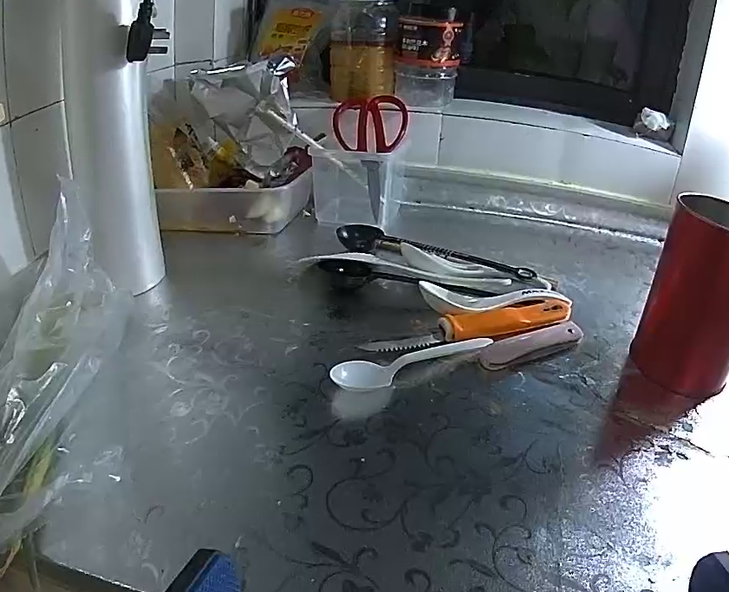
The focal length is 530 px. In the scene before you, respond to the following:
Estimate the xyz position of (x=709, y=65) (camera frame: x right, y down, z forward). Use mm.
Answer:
(383, -299, 495)

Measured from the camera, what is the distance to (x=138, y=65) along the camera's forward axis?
0.394 m

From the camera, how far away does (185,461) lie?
0.298 m

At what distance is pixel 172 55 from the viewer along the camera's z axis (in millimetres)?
630

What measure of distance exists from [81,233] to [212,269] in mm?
154

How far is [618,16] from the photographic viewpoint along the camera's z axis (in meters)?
0.609

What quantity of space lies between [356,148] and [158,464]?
0.427 metres

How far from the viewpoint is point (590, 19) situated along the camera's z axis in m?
0.624

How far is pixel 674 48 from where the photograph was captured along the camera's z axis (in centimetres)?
57.2

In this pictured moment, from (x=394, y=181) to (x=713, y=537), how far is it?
466 mm

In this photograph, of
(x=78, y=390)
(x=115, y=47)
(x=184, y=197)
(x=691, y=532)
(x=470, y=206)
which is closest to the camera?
(x=691, y=532)

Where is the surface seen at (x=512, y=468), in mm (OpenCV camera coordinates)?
(86, 100, 290)

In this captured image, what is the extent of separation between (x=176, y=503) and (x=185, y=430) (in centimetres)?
5.9

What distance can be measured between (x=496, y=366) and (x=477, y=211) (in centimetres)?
31.5

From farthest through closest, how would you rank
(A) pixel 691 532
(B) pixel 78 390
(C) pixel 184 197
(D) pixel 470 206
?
(D) pixel 470 206
(C) pixel 184 197
(B) pixel 78 390
(A) pixel 691 532

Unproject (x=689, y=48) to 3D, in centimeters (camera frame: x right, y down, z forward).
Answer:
(38.9, -34.5, 54.3)

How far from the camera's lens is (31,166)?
411 millimetres

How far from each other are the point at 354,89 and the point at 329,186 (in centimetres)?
14.7

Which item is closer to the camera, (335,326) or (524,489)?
(524,489)

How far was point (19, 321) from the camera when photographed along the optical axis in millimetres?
315

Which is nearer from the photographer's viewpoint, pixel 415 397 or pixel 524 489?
pixel 524 489

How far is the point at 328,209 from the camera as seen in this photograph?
23.37 inches

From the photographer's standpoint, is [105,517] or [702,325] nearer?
[105,517]
